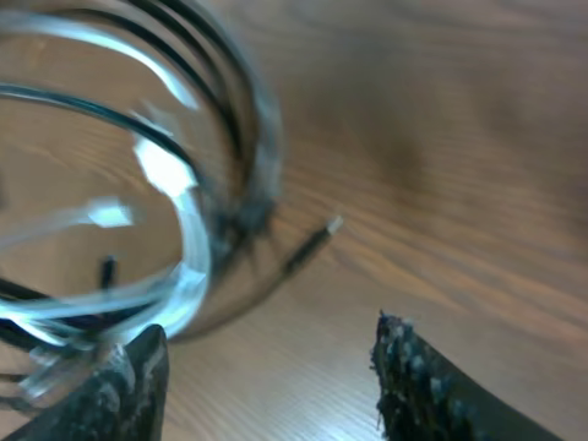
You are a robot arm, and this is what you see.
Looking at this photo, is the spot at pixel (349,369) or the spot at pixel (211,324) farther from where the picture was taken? The spot at pixel (211,324).
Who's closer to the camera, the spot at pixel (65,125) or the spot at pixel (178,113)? The spot at pixel (178,113).
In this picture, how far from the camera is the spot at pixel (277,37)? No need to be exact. 17 inches.
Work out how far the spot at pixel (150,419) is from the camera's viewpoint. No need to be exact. 3 inches.
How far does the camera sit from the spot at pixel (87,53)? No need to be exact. 25 inches.
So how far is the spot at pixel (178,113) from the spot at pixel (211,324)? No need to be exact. 10 inches.
